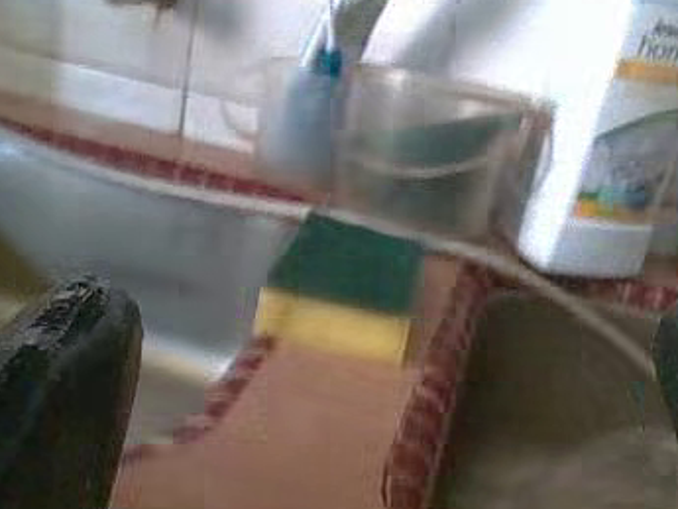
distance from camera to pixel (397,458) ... 27.9 cm
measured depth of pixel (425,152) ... 45.2 cm
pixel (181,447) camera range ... 26.6 cm
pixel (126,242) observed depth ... 55.0 cm
